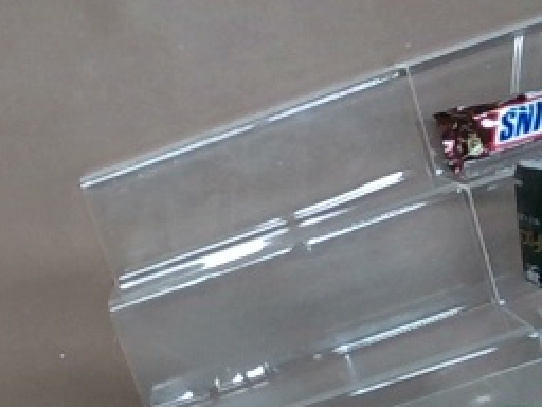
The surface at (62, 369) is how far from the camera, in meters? approximately 0.595 metres
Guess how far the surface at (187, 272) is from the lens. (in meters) approximately 0.586 metres
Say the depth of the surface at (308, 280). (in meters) approximately 0.598 metres
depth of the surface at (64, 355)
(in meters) approximately 0.594 metres
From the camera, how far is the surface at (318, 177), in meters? approximately 0.589 metres
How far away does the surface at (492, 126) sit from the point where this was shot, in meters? approximately 0.531 metres
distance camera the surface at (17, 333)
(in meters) approximately 0.589 metres
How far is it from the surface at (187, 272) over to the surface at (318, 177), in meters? approximately 0.113 metres
